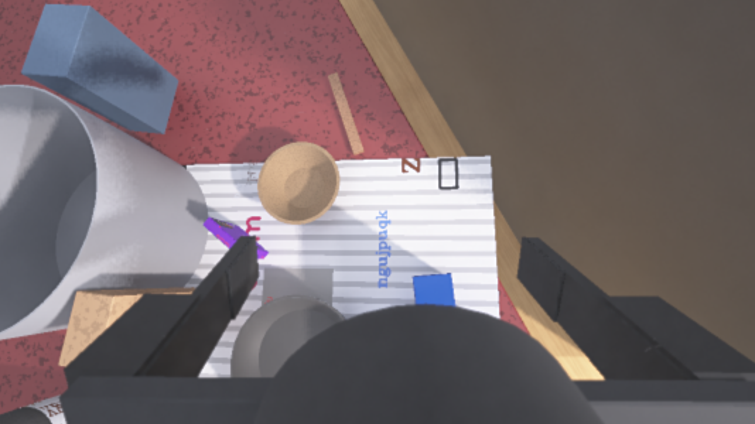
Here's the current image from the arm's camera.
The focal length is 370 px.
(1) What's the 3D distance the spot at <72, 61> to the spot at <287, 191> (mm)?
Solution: 205
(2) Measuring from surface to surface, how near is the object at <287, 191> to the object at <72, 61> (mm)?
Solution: 140
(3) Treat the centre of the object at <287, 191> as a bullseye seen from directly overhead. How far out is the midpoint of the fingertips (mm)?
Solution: 127
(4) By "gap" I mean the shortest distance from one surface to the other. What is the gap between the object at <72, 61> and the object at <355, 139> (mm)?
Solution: 178
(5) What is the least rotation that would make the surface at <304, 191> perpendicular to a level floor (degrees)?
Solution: 90
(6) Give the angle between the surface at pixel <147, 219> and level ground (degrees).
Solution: 88
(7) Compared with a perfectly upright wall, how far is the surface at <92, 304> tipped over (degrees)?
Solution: 90
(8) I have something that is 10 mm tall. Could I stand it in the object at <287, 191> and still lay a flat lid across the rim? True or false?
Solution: True.
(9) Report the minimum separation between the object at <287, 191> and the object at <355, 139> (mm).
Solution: 30
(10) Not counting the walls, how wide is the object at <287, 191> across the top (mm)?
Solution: 74
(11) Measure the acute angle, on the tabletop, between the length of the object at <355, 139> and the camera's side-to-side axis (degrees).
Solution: 72
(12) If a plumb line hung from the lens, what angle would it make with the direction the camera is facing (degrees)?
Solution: 12
